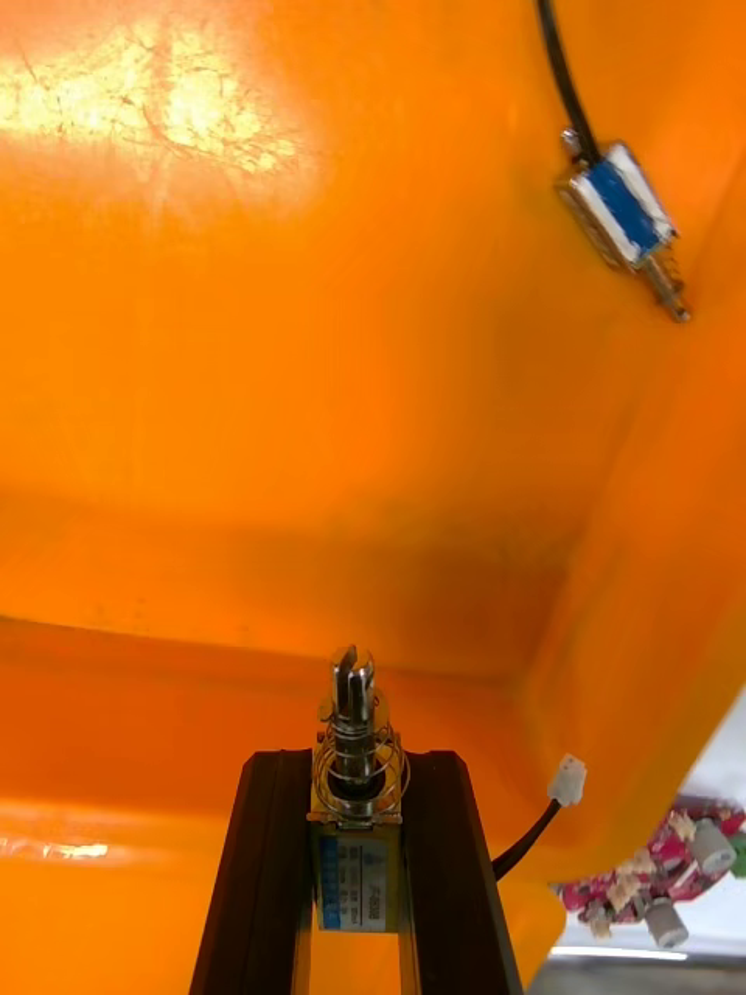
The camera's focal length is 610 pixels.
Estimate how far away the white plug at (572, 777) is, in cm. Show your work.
Real span: about 1.5 cm
Edge pixels: (559, 805), (580, 761)
Apparent span = sqrt((580 - 559)^2 + (805 - 761)^2) = 49 px
Distance = focal length * real span / apparent span = 610 * 1.5 / 49 = 18.7 cm
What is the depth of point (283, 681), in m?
0.216
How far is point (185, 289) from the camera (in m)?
0.174
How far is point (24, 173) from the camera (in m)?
0.159
